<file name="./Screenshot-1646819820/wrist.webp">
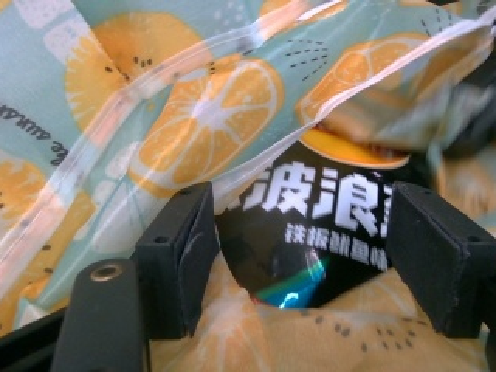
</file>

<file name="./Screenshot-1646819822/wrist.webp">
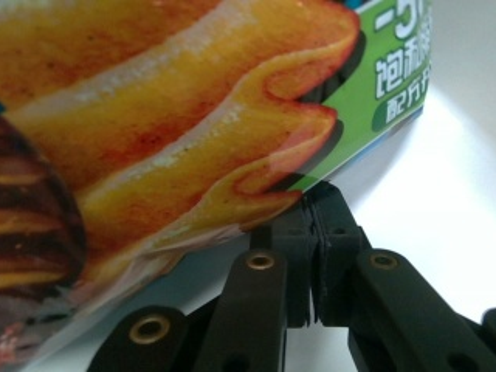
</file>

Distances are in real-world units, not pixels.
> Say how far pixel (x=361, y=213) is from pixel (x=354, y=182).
Estimated: 12 millimetres.
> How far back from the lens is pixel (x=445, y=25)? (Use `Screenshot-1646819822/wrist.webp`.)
Maybe 114 millimetres.
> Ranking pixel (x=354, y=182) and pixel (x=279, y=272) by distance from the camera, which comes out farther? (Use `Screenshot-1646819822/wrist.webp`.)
Pixel (x=354, y=182) is deeper.
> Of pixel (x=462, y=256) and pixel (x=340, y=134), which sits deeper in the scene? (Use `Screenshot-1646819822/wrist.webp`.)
Pixel (x=462, y=256), by depth.
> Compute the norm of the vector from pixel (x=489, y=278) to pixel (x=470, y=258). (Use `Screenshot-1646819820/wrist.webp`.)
Just about 6 millimetres.
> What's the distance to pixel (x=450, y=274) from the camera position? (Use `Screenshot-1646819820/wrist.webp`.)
Approximately 68 millimetres.
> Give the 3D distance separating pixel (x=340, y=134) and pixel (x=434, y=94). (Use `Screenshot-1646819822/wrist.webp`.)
Best guess: 69 millimetres.
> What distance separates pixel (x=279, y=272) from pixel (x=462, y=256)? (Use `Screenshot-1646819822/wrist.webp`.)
Estimated: 87 millimetres.
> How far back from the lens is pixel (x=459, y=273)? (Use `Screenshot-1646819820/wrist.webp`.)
Pixel (x=459, y=273) sits about 66 millimetres away.
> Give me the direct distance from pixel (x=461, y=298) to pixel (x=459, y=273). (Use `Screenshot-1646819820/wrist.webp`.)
The distance is about 5 millimetres.
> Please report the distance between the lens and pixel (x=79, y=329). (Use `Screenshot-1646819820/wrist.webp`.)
54 millimetres or so.
